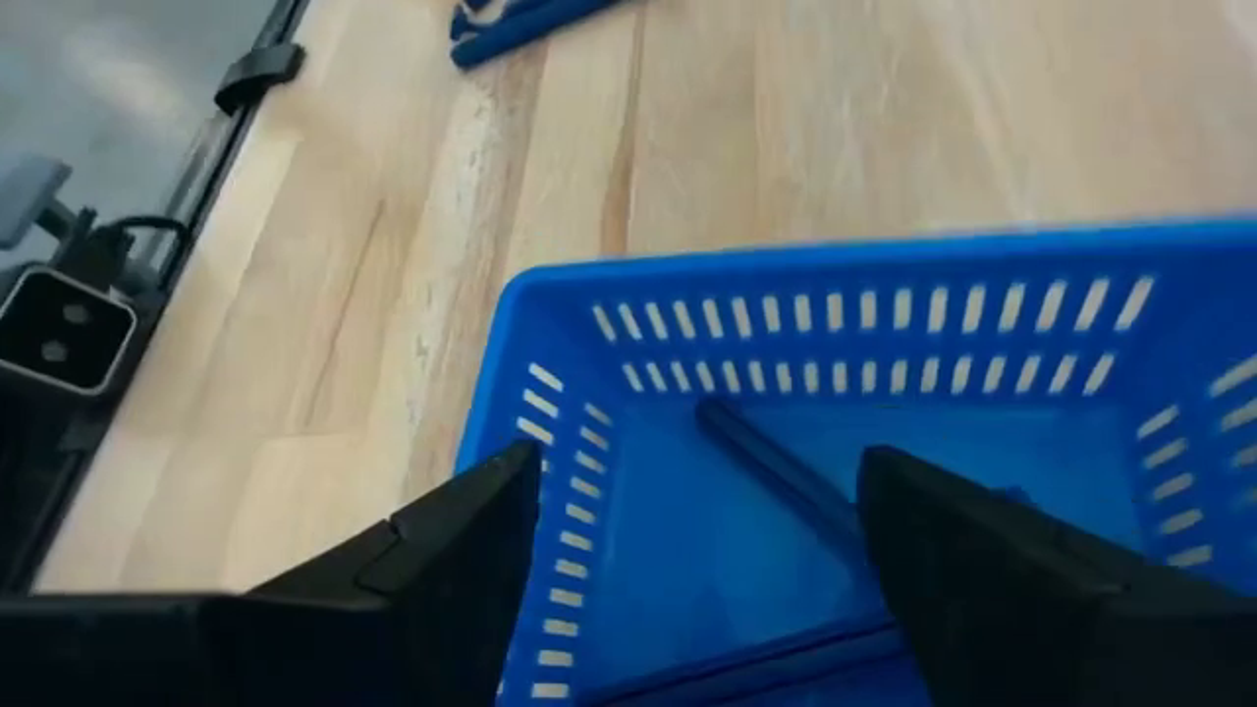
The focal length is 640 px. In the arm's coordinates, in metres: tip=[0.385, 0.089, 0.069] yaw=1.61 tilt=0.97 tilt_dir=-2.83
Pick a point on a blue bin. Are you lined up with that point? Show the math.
Blue bin: at (1036, 356)
Where the gripper would land if it went straight down: (766, 558)
Offset right in the image ≈ 0.068 m
Offset up in the image ≈ 0.033 m
Image right, in the arm's axes = (cos(yaw), sin(yaw)) = (cos(1.61), sin(1.61)) = (-0.039, 0.999)
Image up, in the arm's axes = (-sin(yaw), cos(yaw)) = (-0.999, -0.039)
Move = offset right × image right + offset up × image up = 0.068 × (-0.039, 0.999) + 0.033 × (-0.999, -0.039) = (-0.036, 0.067) m
Goal = tip + move = (0.385, 0.089) + (-0.036, 0.067) = (0.349, 0.156) m
Length of the move = √((-0.036)² + 0.067²) = 0.076 m
Lined up (within 0.02 m)? 0.076 ≥ 0.02, so no
